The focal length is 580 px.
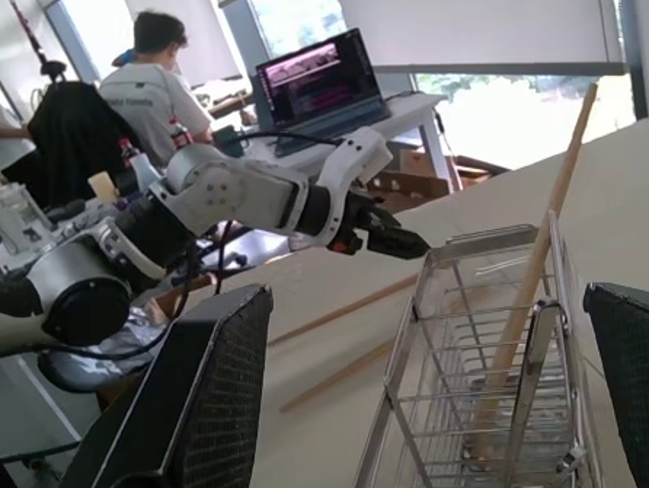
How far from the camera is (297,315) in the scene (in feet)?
2.108

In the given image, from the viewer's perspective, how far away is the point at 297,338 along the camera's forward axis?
59.9 centimetres

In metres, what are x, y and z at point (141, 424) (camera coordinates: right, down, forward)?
(-0.020, 0.019, 0.061)

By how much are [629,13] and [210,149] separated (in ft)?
3.402

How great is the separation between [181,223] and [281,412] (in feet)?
0.596

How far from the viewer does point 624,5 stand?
44.38 inches

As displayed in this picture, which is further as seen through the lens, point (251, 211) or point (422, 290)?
point (251, 211)

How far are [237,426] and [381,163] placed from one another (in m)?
0.470

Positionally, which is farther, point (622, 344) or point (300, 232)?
point (300, 232)

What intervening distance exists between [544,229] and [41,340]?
0.360 m

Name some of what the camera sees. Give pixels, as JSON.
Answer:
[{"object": "laptop", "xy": [320, 76]}]

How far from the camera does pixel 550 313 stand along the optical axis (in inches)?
8.43

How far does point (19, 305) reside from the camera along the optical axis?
0.413 m

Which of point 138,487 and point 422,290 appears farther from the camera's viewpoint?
point 422,290

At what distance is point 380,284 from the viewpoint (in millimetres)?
640

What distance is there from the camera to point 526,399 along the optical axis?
23.1cm

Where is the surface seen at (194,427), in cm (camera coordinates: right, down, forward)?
(-1.4, 2.0, 6.3)

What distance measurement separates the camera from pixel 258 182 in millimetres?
477
